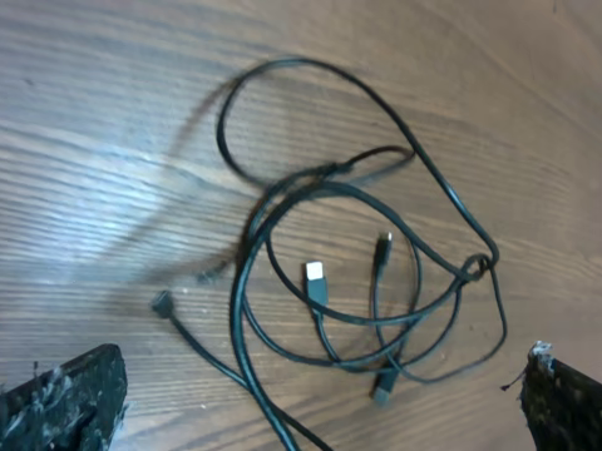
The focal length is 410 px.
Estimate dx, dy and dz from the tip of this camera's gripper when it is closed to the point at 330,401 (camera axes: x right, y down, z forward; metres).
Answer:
(0.019, 0.114, 0.244)

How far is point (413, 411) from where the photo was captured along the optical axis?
0.39 metres

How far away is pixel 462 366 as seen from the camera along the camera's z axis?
1.442 ft

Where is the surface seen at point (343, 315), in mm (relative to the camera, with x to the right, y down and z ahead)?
(34, 71, 322)

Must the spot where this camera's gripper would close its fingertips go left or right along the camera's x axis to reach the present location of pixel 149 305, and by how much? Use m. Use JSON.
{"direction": "left", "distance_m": 0.100}

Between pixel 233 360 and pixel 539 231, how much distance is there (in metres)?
0.46

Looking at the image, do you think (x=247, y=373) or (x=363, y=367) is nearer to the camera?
(x=247, y=373)

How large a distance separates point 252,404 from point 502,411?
1.156 ft

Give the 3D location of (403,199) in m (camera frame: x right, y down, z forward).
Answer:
(0.100, -0.025, 0.390)

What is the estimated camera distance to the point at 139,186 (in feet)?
0.85

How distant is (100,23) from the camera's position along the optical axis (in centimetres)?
24.9

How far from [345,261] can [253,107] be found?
0.479ft

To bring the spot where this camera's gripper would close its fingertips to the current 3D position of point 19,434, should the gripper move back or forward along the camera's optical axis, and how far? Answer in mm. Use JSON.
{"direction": "back", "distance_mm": 28}

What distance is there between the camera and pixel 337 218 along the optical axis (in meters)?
0.34

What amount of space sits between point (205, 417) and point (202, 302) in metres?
0.08

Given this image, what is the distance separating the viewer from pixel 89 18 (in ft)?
0.81

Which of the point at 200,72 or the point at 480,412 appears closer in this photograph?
the point at 200,72

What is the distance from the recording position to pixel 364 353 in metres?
0.36

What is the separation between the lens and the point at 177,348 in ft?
0.89

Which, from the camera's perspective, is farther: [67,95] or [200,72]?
[200,72]

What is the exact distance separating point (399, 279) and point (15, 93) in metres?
0.32

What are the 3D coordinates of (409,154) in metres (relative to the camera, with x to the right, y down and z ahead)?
(0.107, -0.070, 0.396)

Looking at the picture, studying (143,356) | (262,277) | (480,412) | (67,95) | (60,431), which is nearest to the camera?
(60,431)

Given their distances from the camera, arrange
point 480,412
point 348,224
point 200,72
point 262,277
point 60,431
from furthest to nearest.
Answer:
1. point 480,412
2. point 348,224
3. point 262,277
4. point 200,72
5. point 60,431

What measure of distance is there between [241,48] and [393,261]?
224mm

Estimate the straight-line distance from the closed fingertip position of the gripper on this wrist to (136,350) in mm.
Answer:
199

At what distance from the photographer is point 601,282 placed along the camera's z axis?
0.66 m
